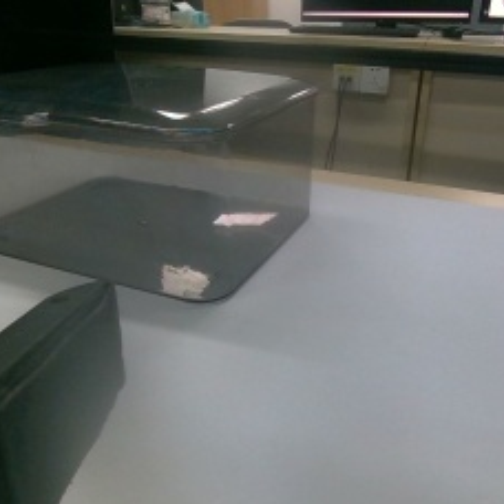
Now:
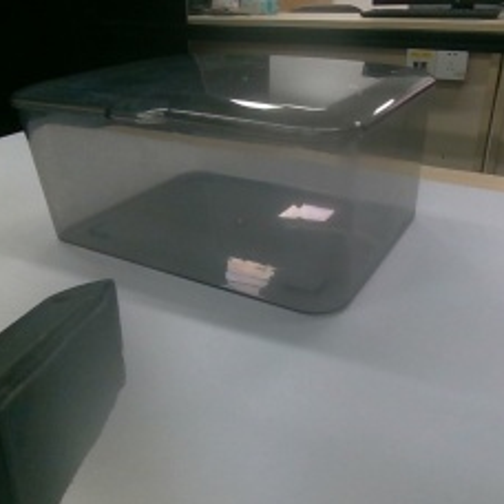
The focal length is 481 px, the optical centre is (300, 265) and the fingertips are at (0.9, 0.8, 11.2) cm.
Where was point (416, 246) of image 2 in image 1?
[309, 241]
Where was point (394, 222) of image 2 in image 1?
[286, 219]
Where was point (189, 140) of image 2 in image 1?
[84, 145]
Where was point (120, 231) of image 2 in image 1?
[19, 233]
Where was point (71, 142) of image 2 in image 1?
out of view
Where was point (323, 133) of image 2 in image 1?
[195, 135]
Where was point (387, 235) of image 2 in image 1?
[279, 231]
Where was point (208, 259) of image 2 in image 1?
[103, 256]
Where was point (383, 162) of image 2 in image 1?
[266, 164]
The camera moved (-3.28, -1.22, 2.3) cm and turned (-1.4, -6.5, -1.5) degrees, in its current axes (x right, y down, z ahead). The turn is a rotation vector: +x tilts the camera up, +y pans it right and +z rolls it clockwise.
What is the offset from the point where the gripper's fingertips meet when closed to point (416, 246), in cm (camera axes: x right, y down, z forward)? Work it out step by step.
Same point in image 1: (309, 241)
Lens distortion: small
Without the rotation = (309, 241) rotated by (1.4, 6.5, 1.5) degrees = (365, 230)
Disparity in x = 365 − 416 = -51 px
Pixels from centre = 365 − 300 = 65 px
Depth = (focal length × move right − pixels from centre × move ahead) ÷ disparity = (481 × (-3.28) − 65 × 2.3) ÷ (-51) = (-1577.68 − 149.5) ÷ (-51) = -1727.18 ÷ (-51) = 33.9 cm
Right of the camera = (x − centre x) × depth ÷ focal length = (416 − 300) × 33.9 ÷ 481 = 8.2 cm
Down from the camera = (y − centre y) × depth ÷ focal length = (246 − 265) × 33.9 ÷ 481 = -1.3 cm
Offset = (right, down, depth) − fingertips = (8.2, -1.3, 33.9) − (0.9, 0.8, 11.2) = (7.3, -2.1, 22.7) cm
Between the fingers? no
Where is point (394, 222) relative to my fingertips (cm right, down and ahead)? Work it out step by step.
Same point in image 1: (286, 219)
Lens distortion: small
Without the rotation = (286, 219) rotated by (1.4, 6.5, 1.5) degrees = (342, 207)
Disparity in x = 342 − 394 = -52 px
Pixels from centre = 342 − 300 = 42 px
Depth = (focal length × move right − pixels from centre × move ahead) ÷ disparity = (481 × (-3.28) − 42 × 2.3) ÷ (-52) = (-1577.68 − 96.6) ÷ (-52) = -1674.28 ÷ (-52) = 32.2 cm
Right of the camera = (x − centre x) × depth ÷ focal length = (394 − 300) × 32.2 ÷ 481 = 6.3 cm
Down from the camera = (y − centre y) × depth ÷ focal length = (222 − 265) × 32.2 ÷ 481 = -2.9 cm
Offset = (right, down, depth) − fingertips = (6.3, -2.9, 32.2) − (0.9, 0.8, 11.2) = (5.4, -3.7, 21.0) cm
Between the fingers? no
